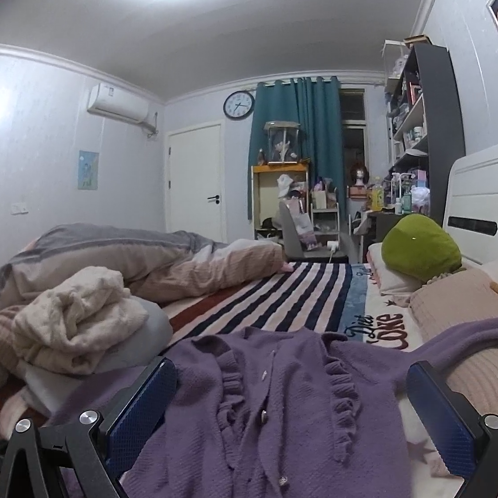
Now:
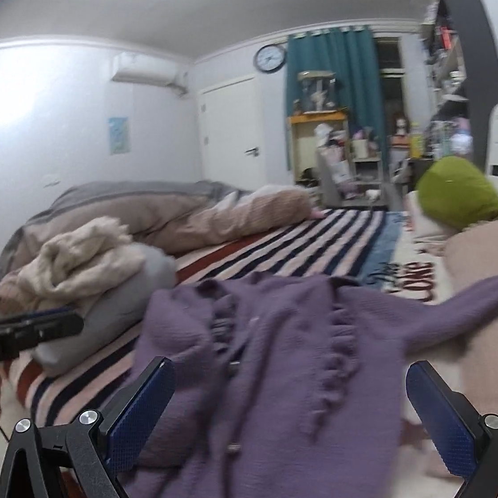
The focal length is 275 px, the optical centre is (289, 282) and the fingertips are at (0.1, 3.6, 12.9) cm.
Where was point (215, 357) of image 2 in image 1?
[237, 408]
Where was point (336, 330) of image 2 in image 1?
[336, 379]
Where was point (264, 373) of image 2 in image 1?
[287, 419]
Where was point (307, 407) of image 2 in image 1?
[334, 441]
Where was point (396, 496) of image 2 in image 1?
[417, 494]
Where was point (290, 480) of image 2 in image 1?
[338, 497]
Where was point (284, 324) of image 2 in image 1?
[292, 377]
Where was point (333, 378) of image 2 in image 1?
[349, 417]
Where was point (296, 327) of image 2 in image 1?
[303, 379]
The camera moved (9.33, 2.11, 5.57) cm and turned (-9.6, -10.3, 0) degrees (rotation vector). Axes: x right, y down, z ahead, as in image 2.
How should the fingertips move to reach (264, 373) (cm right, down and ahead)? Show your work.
Same point in image 1: (287, 419)
Lens distortion: large, but it mostly cancels out here
Without the rotation = (287, 419) rotated by (9.6, 10.3, 0) degrees = (336, 367)
Shift in x = 336 - 264 = 72 px
Pixels from centre = 336 - 289 = 47 px
Depth = (focal length · move right - pixels from centre · move ahead) / shift = (275 · 9.33 - 47 · 5.57) / 72 = (2565.75 - 261.79) / 72 = 2303.96 / 72 = 32.0 cm
Right of the camera ≈ -3.1 cm
Down from the camera ≈ 11.1 cm
From the fingertips = (right, down, depth) - fingertips = (-3.1, 11.1, 32.0) - (0.1, 3.6, 12.9) = (-3.2, 7.5, 19.1) cm
Between the fingers? no
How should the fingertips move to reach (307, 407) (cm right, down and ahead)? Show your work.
Same point in image 1: (334, 441)
Lens distortion: too large to triangulate
Depth by eye ≈ 26.0 cm
Right of the camera ≈ 1.8 cm
Down from the camera ≈ 12.8 cm
From the fingertips = (right, down, depth) - fingertips = (1.8, 12.8, 26.0) - (0.1, 3.6, 12.9) = (1.7, 9.2, 13.1) cm
Between the fingers? no
